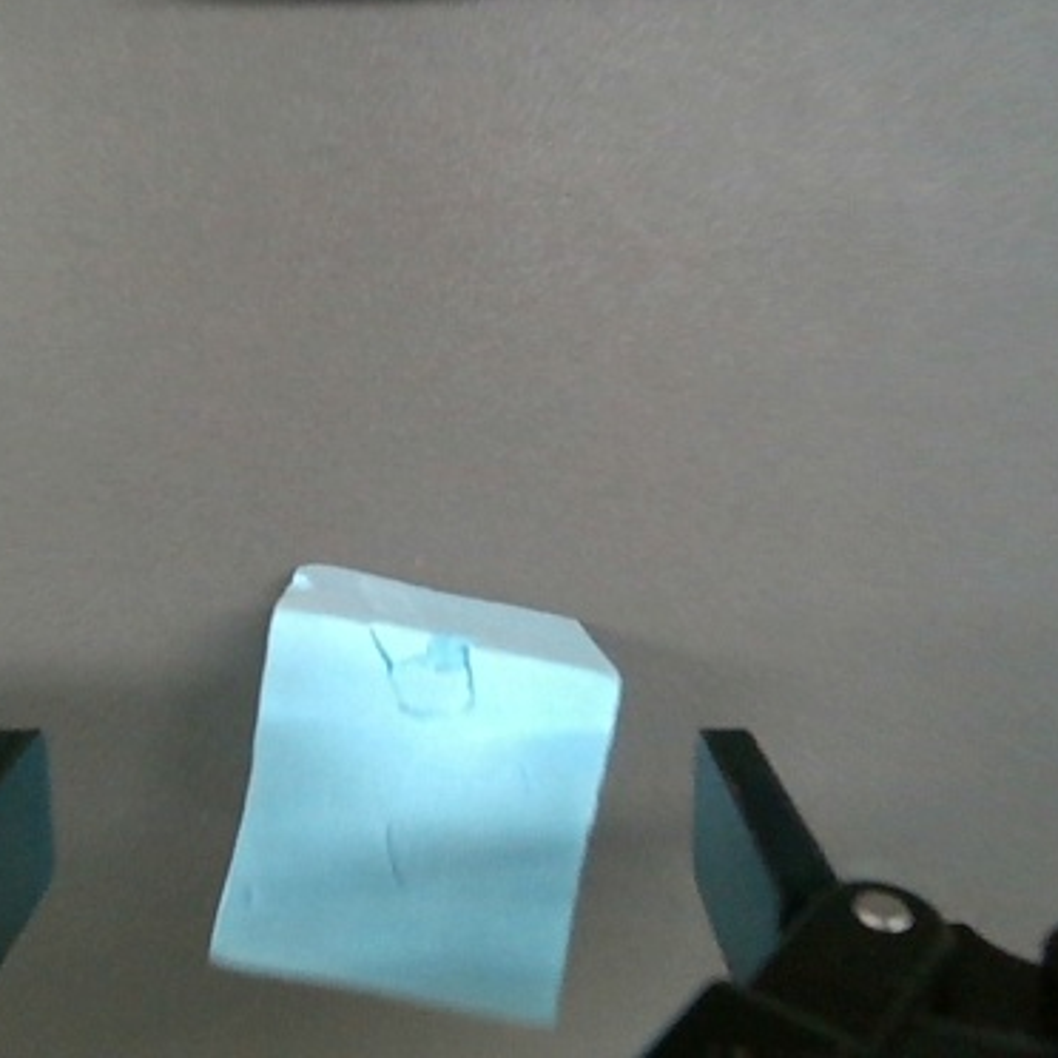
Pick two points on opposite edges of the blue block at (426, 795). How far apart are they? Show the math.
Actual size ≈ 5.7 cm
Edge pixels: (252, 763), (593, 827)
Apparent size = √((593 − 252)² + (827 − 763)²) = 347 px
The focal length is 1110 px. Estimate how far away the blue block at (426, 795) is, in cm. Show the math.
Distance = focal length × actual size / apparent size = 1110 × 5.7 / 347 = 18.2 cm
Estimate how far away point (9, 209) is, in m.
0.243
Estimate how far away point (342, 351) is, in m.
0.244
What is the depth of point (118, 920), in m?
0.239
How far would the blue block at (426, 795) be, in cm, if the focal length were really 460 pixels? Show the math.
Distance = focal length × actual size / apparent size = 460 × 5.7 / 347 = 7.6 cm
